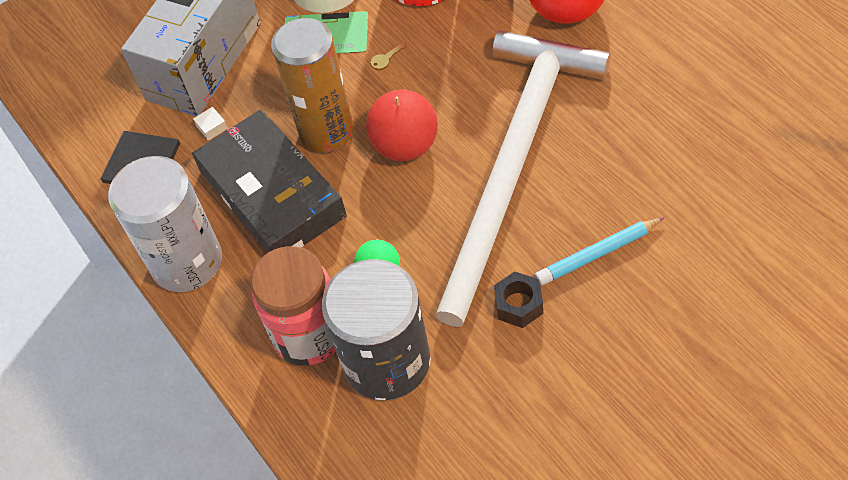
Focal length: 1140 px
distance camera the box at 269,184 1.029 metres
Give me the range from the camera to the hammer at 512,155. 1.029 metres
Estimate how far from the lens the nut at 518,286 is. 0.974 metres
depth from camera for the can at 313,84 0.994 metres
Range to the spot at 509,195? 1.016 metres
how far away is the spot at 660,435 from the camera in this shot 0.904 metres
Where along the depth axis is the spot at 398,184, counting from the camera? 1.055 metres
